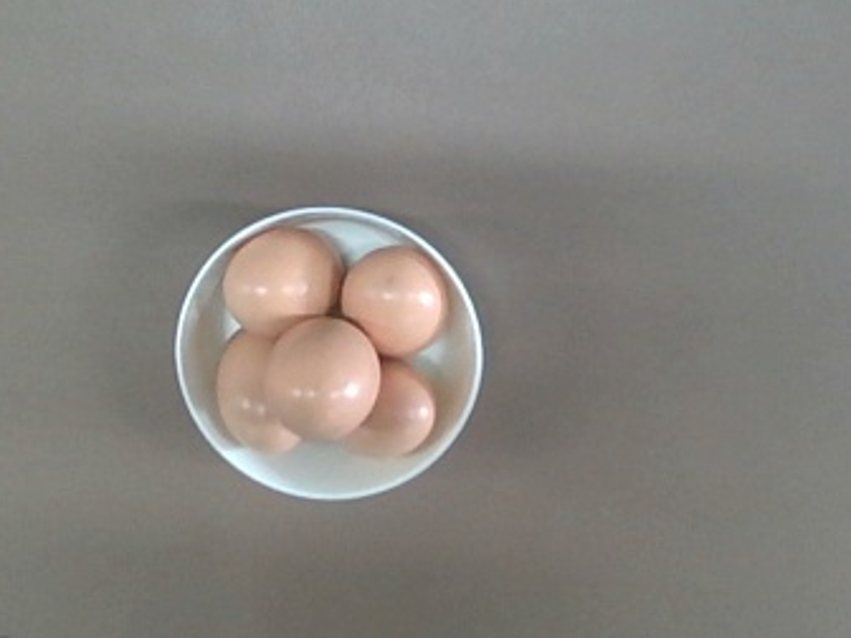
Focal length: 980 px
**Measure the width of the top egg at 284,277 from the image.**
5 centimeters.

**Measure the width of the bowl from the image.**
12 centimeters.

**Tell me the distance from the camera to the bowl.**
40 centimeters.

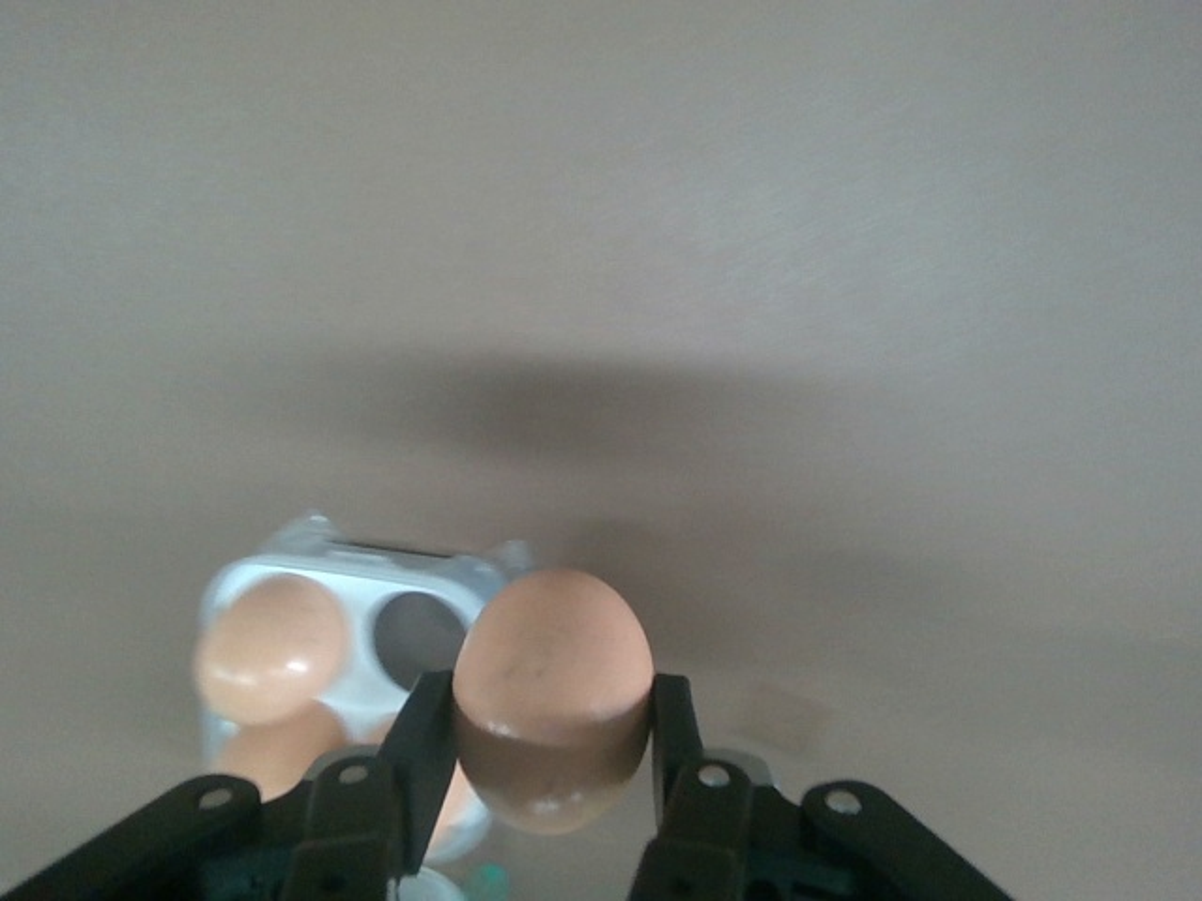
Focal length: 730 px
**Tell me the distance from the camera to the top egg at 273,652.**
22 centimeters.

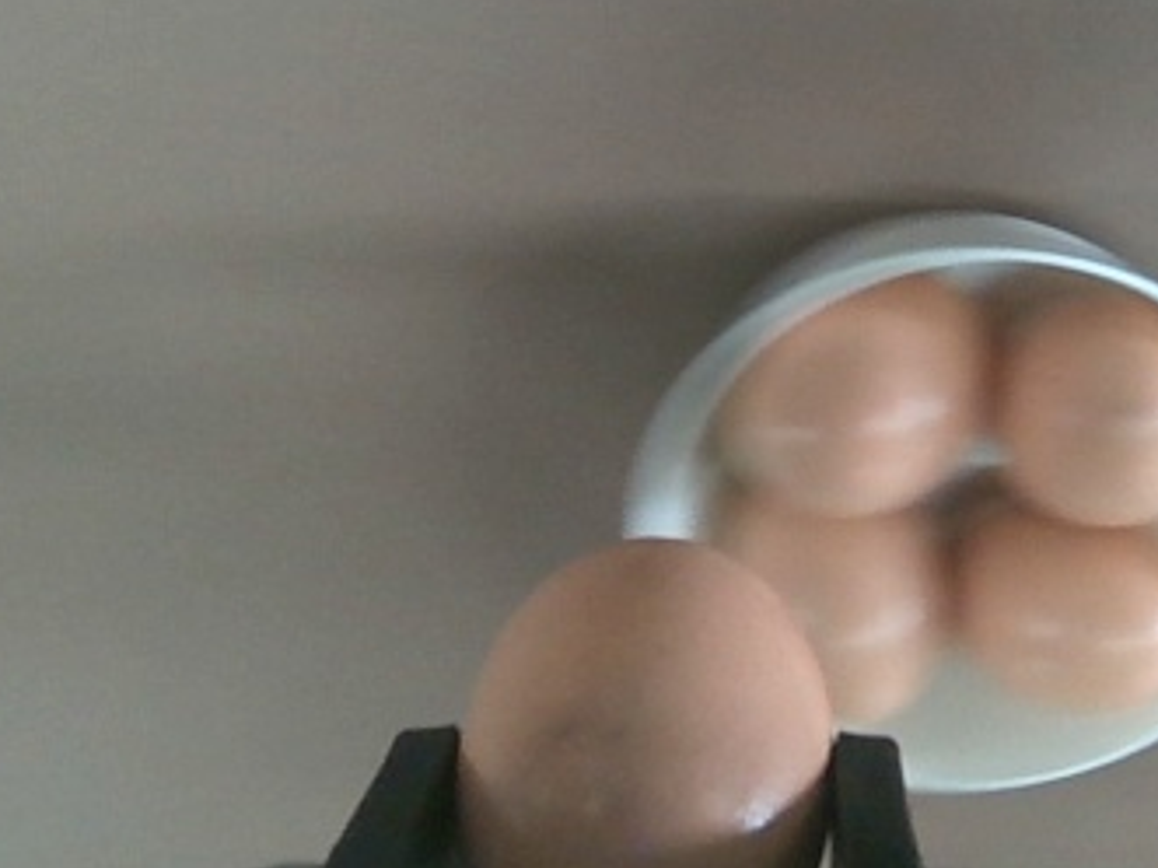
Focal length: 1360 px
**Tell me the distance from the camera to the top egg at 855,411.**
22 centimeters.

